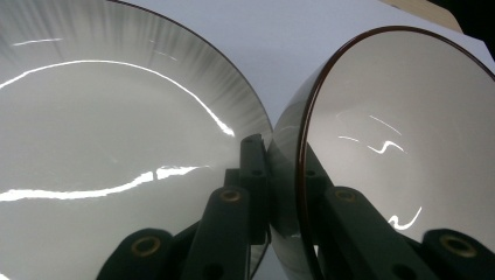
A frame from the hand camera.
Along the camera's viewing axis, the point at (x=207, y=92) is 17.2 cm out.
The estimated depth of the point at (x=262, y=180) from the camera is 7.9 cm.
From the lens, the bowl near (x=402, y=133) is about 16.3 cm away.
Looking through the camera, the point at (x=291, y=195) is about 7.4 cm away.
